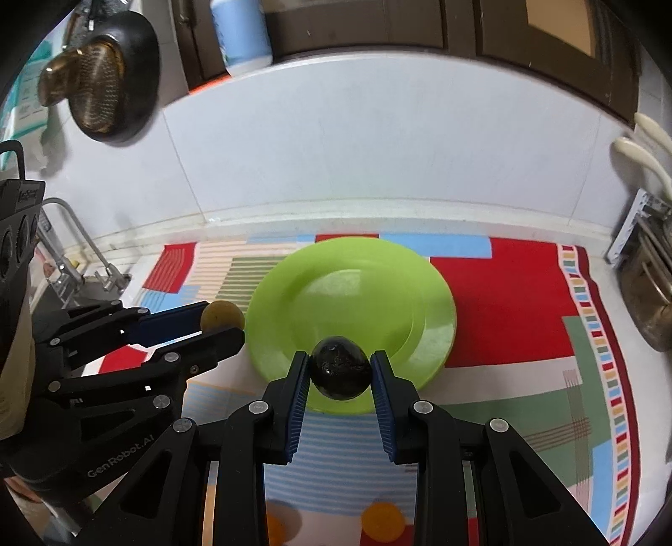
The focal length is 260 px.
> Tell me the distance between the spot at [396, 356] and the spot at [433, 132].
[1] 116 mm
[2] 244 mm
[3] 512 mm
[2]
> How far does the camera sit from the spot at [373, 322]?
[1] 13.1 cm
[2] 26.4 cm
[2]
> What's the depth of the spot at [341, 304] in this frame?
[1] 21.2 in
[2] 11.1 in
[2]
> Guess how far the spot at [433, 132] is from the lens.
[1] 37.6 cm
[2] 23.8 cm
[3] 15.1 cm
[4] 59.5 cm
[2]
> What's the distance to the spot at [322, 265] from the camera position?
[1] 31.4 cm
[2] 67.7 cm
[1]
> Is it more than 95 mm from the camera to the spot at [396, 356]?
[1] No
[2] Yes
[2]
